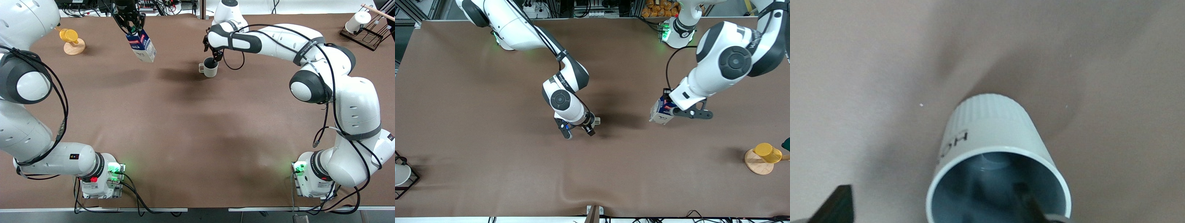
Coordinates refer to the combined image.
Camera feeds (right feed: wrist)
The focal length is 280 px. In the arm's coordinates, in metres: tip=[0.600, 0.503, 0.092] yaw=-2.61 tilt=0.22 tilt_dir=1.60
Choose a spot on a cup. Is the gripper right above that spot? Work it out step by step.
Cup: pixel (992, 158)
Going straight down, the gripper lands at: (934, 189)
Error right in the picture ≈ 0.035 m
Error up in the picture ≈ -0.021 m, ignoring height (the point only appears above the landing spot because of the viewpoint)
Picture right, in the arm's axes = (cos(yaw), sin(yaw)) = (cos(-2.61), sin(-2.61)) = (-0.862, -0.507)
Picture up, in the arm's axes = (-sin(yaw), cos(yaw)) = (0.507, -0.862)
Move = error right × picture right + error up × picture up = 0.035 × (-0.862, -0.507) + (-0.021) × (0.507, -0.862) = (-0.041, 0.000) m
Target = tip + move = (0.600, 0.503) + (-0.041, 0.000) = (0.559, 0.503) m
Length of the move = √((-0.041)² + 0.000²) = 0.041 m
Lined up (within 0.02 m)? 0.041 ≥ 0.02, so no
